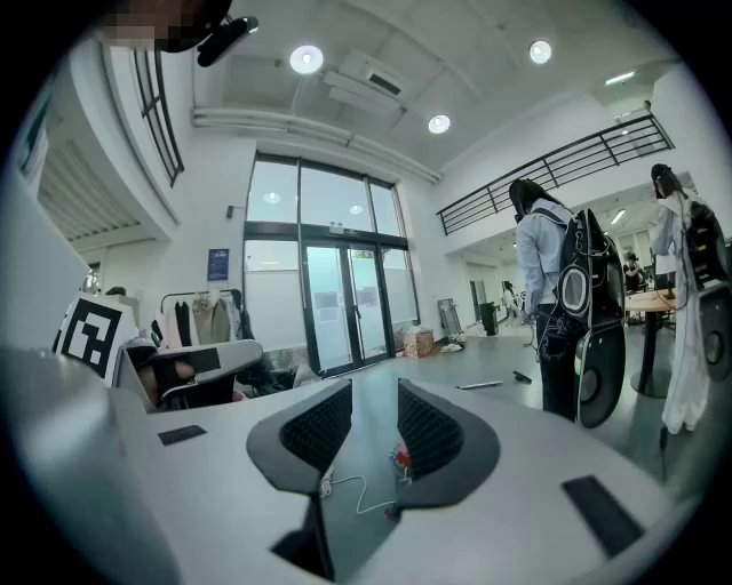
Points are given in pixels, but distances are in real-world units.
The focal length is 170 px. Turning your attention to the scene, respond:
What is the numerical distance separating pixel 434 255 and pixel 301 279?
3.099 metres

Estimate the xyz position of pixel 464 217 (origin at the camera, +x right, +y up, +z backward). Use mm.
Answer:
(2370, 1937, -3843)

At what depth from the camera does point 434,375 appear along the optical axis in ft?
7.201

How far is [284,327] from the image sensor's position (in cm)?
250.4

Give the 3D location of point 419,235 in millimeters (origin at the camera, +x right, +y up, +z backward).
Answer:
(1149, 1392, -3926)

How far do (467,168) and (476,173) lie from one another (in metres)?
0.353

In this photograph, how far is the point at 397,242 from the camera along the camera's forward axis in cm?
384.6

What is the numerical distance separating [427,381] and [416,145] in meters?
5.200

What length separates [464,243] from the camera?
153.22 inches

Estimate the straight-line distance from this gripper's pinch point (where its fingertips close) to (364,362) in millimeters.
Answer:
3239

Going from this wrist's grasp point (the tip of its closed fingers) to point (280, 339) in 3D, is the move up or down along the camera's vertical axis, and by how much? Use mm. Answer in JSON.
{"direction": "down", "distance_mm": 655}

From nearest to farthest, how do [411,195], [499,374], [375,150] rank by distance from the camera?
[499,374], [375,150], [411,195]

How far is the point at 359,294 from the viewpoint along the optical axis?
3.293 metres

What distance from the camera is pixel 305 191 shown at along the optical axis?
2.959 m

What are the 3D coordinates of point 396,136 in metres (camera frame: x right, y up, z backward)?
(0.606, 3.793, -3.271)

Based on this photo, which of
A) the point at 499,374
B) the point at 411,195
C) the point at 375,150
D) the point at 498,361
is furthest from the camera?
the point at 411,195

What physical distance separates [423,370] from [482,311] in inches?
112.08

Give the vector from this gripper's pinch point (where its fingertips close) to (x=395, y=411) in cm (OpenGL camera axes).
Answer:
(24.6, -111.8, -140.7)

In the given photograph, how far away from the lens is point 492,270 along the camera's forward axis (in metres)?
4.977

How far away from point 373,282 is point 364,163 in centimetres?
276.2

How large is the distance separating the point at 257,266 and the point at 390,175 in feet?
12.226

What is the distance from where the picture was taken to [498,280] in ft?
15.740

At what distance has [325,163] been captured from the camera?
3225 mm

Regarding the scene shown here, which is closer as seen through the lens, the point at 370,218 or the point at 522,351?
the point at 522,351

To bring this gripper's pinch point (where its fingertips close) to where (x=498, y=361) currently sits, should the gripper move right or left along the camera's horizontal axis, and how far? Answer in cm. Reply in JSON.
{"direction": "right", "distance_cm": 182.4}

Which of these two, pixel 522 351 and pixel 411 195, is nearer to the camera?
pixel 522 351

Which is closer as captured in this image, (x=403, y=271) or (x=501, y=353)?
(x=501, y=353)
